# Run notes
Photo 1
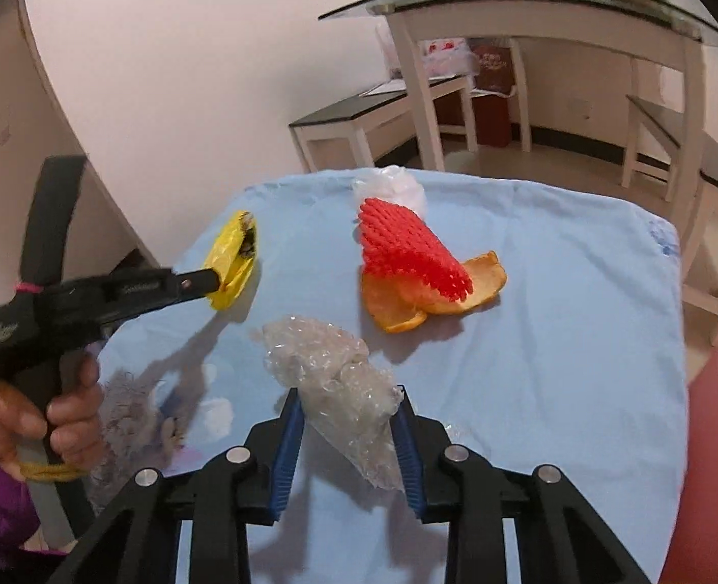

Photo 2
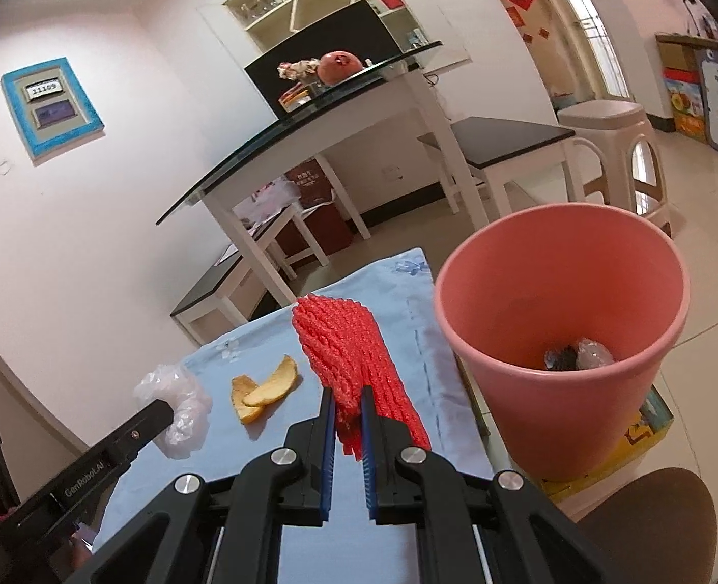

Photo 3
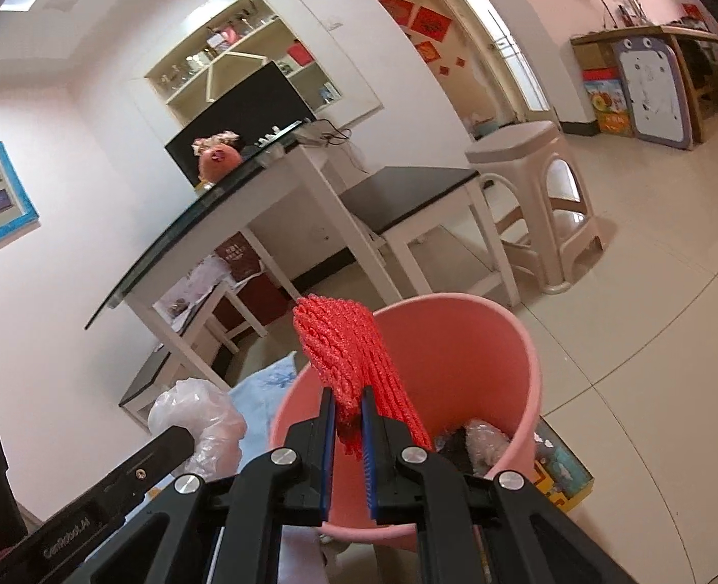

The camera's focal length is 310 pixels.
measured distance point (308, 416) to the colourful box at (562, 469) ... 313 millimeters
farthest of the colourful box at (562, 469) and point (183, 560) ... The colourful box at (562, 469)
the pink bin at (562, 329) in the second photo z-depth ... 333 millimeters
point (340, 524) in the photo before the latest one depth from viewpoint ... 168 millimeters
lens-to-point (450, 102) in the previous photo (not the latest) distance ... 1498 millimeters
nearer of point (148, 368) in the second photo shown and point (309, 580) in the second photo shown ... Point (309, 580) in the second photo shown
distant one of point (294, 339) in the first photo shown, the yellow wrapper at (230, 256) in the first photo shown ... The yellow wrapper at (230, 256) in the first photo shown
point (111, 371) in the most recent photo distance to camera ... 1011 millimeters
